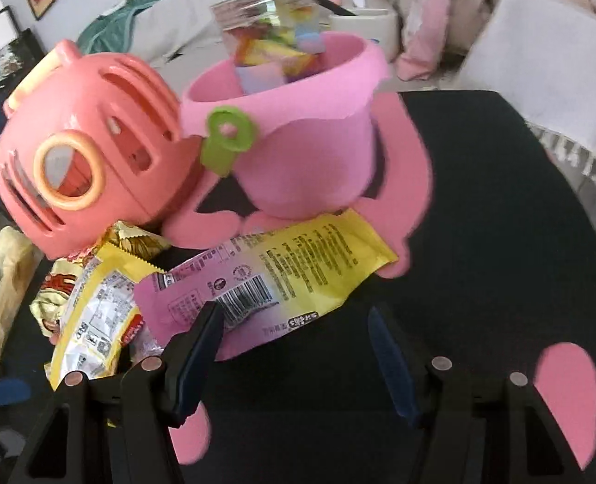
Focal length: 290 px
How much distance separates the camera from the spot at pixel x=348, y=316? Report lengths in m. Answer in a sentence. Looking through the camera, the spot at pixel x=348, y=316 is about 0.134 metres away.
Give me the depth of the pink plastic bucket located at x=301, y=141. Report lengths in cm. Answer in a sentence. The pink plastic bucket located at x=301, y=141 is at a depth of 12.5 centimetres.
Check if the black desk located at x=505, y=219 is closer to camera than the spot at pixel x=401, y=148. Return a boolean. True
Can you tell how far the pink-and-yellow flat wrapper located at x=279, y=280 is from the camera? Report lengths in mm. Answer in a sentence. The pink-and-yellow flat wrapper located at x=279, y=280 lies at roughly 133 millimetres from the camera.
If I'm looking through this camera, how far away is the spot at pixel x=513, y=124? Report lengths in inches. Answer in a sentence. Relative to the camera, the spot at pixel x=513, y=124 sits at a depth of 7.2 inches.
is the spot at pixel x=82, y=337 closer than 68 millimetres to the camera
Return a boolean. False
